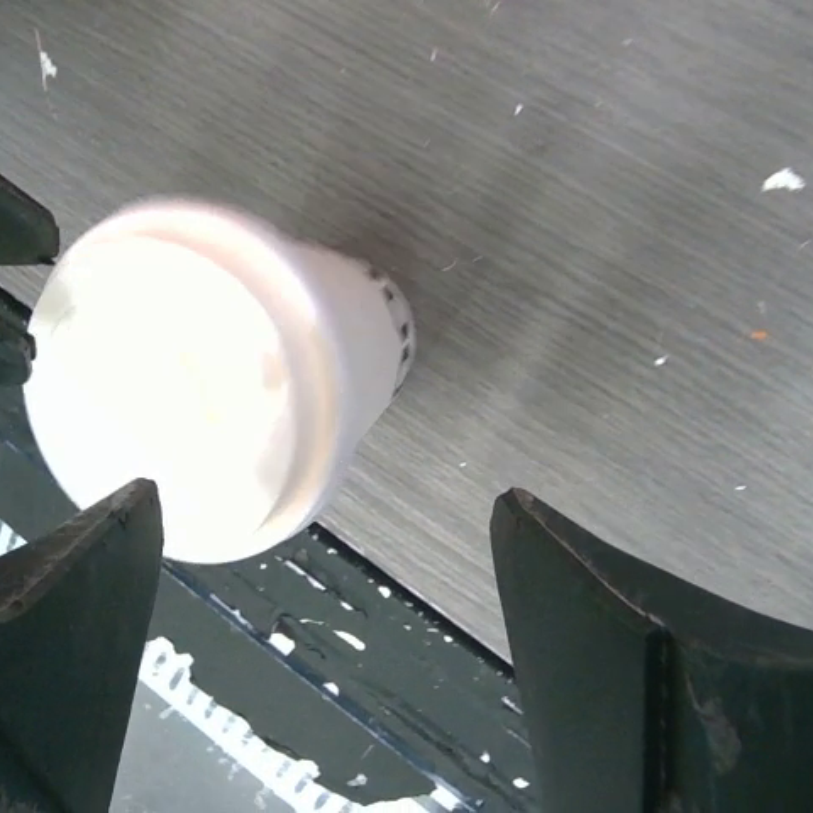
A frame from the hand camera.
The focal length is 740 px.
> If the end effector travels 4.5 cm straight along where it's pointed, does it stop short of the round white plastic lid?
no
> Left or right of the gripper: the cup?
left
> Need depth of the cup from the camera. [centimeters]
15.8 cm
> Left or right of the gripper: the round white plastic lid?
left
